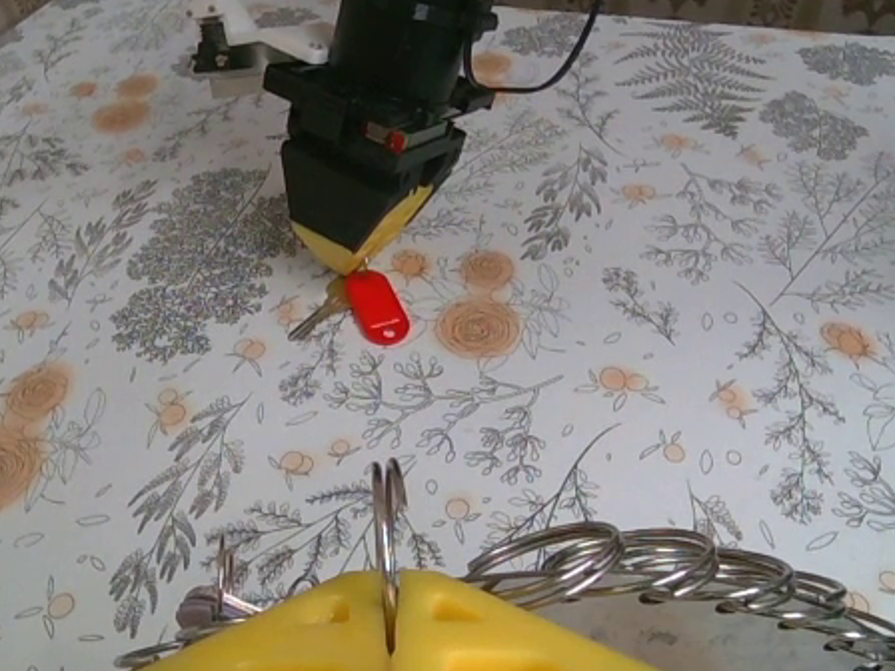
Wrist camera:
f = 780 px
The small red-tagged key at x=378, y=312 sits twenty-seven centimetres from the gripper's fingertips.
